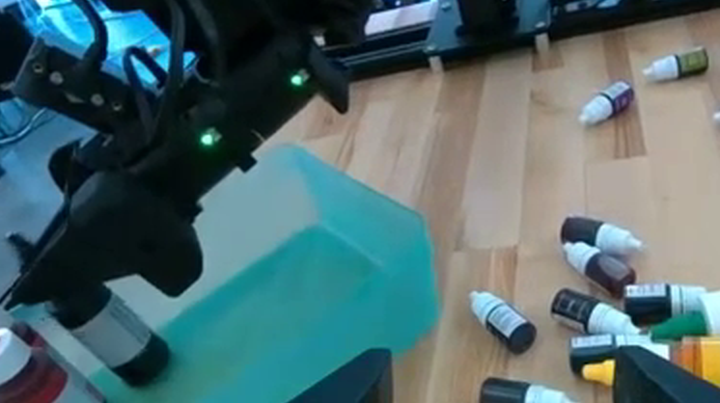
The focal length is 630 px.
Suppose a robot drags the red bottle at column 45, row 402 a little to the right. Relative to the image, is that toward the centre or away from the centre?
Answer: toward the centre
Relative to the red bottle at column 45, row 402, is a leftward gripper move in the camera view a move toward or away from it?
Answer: toward
